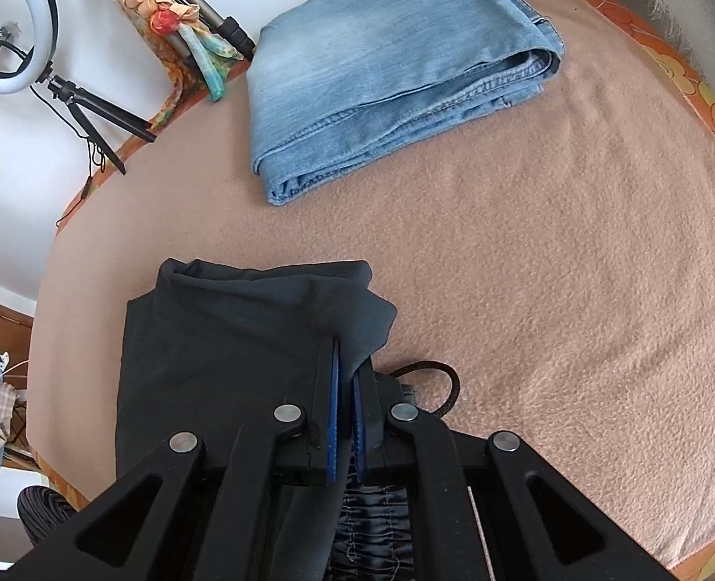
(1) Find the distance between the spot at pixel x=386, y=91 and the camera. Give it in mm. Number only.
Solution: 185
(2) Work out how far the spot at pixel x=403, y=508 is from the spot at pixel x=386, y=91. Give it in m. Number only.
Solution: 0.229
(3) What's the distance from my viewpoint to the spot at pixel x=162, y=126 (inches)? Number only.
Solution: 15.5
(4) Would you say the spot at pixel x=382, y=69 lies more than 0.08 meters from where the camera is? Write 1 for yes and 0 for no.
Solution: 1
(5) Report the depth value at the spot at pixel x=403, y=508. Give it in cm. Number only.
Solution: 11.7
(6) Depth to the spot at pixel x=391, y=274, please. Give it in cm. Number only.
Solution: 18.6
